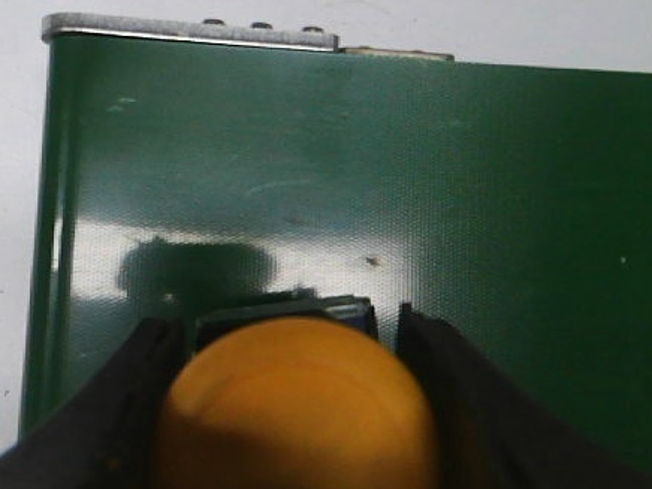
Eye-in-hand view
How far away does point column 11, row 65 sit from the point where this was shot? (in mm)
Maybe 253 mm.
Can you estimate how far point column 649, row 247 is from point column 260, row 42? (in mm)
They're about 122 mm apart.
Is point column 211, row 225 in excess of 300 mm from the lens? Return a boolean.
False
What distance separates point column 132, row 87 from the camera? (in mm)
Somewhere near 192 mm.
